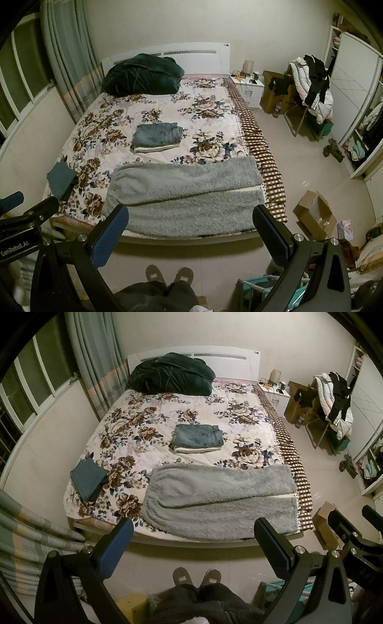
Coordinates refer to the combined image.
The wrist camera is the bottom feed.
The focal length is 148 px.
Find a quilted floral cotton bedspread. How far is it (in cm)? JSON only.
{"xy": [133, 427], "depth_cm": 85.4}
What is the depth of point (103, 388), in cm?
96.6
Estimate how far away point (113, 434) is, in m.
0.829
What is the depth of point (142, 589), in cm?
68.2
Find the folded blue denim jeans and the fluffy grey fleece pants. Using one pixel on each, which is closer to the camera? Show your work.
Folded blue denim jeans: pixel (199, 436), depth ~ 74.1 cm
Fluffy grey fleece pants: pixel (220, 497), depth ~ 59.3 cm
Comparison: 59.3 < 74.1
Closer to the camera: fluffy grey fleece pants
